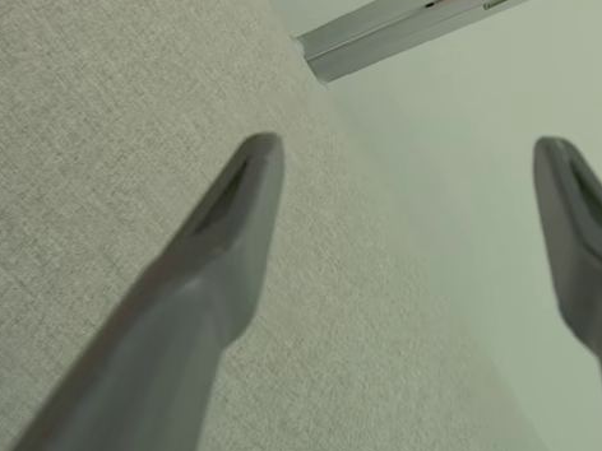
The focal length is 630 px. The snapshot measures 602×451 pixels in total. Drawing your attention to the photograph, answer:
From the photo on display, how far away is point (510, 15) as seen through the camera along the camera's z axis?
26.81 inches

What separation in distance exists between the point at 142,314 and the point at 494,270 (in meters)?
0.907

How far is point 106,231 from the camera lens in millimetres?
241

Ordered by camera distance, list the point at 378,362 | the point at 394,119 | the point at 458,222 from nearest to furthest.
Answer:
the point at 378,362 < the point at 394,119 < the point at 458,222

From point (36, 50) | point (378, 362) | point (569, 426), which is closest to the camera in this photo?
point (36, 50)

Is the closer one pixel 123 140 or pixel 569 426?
pixel 123 140

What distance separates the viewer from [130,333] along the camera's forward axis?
2.93 inches

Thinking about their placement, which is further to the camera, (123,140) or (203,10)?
(203,10)

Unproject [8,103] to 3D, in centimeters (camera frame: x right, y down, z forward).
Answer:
(-9.8, -4.2, 21.9)

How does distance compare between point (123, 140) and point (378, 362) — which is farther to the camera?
point (378, 362)

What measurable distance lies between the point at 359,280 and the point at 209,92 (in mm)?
154

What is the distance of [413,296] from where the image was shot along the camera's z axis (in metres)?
0.469

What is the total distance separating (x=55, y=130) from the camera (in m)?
0.233

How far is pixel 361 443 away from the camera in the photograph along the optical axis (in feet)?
1.134

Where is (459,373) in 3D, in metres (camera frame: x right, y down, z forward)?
(0.127, 0.117, 0.509)

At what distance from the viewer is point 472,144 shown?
800mm

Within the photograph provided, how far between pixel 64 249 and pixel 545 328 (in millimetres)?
889

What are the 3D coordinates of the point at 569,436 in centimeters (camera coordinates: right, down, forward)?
(48.3, 38.0, 113.4)

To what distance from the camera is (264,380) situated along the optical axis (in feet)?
0.961

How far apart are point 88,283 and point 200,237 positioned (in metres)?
0.156

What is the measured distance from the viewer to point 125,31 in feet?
0.911

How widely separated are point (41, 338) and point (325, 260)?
18.2 cm

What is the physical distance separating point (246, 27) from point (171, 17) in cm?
7.4
